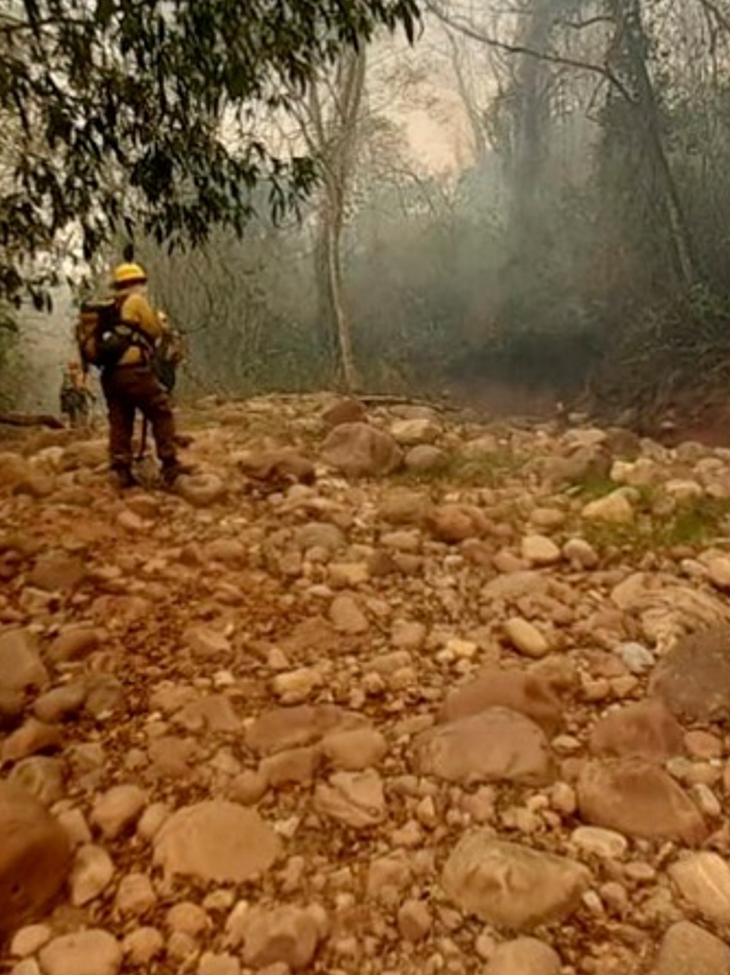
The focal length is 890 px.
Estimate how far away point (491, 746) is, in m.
2.34
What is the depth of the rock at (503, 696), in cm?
257.8
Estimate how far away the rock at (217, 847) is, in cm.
202.5
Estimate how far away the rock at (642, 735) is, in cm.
243.8
